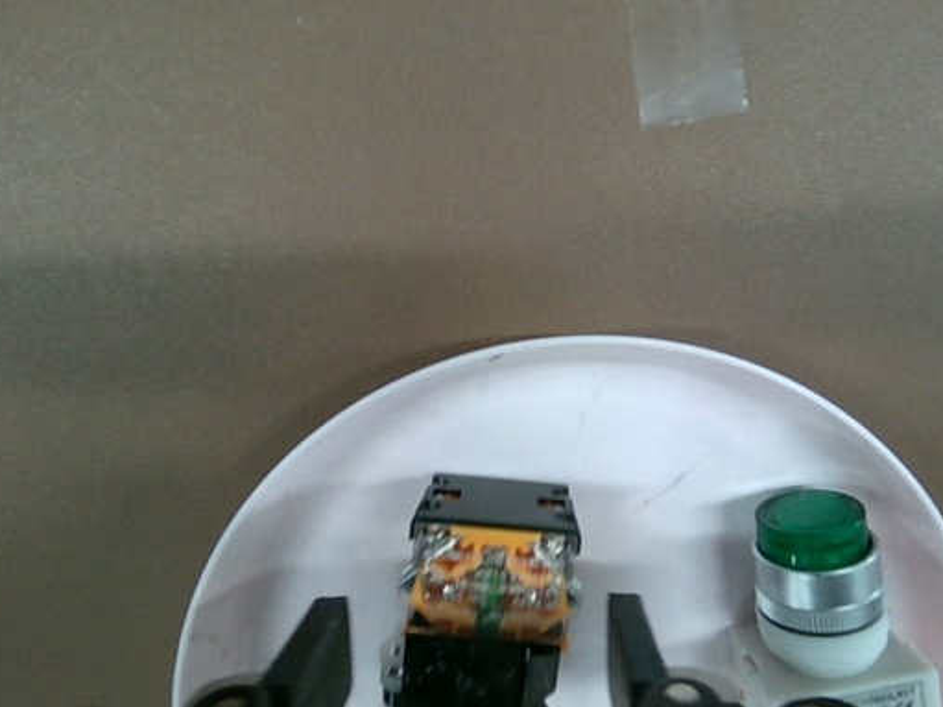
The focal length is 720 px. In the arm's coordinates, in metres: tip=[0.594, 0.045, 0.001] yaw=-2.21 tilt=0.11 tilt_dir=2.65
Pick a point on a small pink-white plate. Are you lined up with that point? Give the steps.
Small pink-white plate: pixel (646, 418)
Where the gripper would land: (479, 630)
Gap right in the image ≈ 0.039 m
Gap up in the image ≈ 0.048 m
Image right, in the arm's axes = (cos(yaw), sin(yaw)) = (cos(-2.21), sin(-2.21)) = (-0.597, -0.803)
Image up, in the arm's axes = (-sin(yaw), cos(yaw)) = (0.803, -0.597)
Move = gap right * image right + gap up * image up = 0.039 * (-0.597, -0.803) + 0.048 * (0.803, -0.597) = (0.015, -0.060) m
New position = tip + move = (0.594, 0.045) + (0.015, -0.060) = (0.609, -0.015) m
Length of the move = sqrt(0.015^2 + (-0.060)^2) = 0.062 m
Lined up (within 0.02 m)? 0.062 >= 0.02, so no
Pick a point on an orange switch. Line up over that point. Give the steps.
Orange switch: pixel (491, 602)
Where the gripper would land: (479, 630)
Gap right in the image ≈ 0.004 m
Gap up in the image ≈ 0.017 m
Image right, in the arm's axes = (cos(yaw), sin(yaw)) = (cos(-2.21), sin(-2.21)) = (-0.597, -0.803)
Image up, in the arm's axes = (-sin(yaw), cos(yaw)) = (0.803, -0.597)
Move = gap right * image right + gap up * image up = 0.004 * (-0.597, -0.803) + 0.017 * (0.803, -0.597) = (0.011, -0.013) m
New position = tip + move = (0.594, 0.045) + (0.011, -0.013) = (0.605, 0.032) m
Length of the move = sqrt(0.011^2 + (-0.013)^2) = 0.017 m
Lined up already (within 0.02 m)? 0.017 < 0.02, so yes
